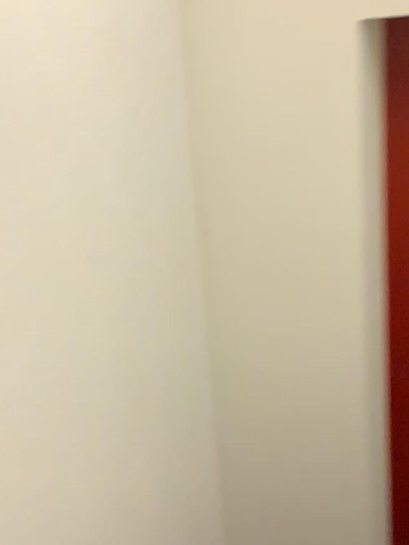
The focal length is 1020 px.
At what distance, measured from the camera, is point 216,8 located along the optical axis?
2.92m

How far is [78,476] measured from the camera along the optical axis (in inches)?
91.4

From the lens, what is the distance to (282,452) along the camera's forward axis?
3.44 meters

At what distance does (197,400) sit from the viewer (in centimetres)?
306

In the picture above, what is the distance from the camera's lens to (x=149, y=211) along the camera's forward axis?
266 cm

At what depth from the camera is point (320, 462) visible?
345 cm

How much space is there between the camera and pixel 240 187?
310 centimetres

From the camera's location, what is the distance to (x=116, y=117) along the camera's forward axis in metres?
2.42

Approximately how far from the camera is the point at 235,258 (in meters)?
3.17

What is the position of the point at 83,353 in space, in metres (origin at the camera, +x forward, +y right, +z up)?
(2.31, -0.28, -0.19)
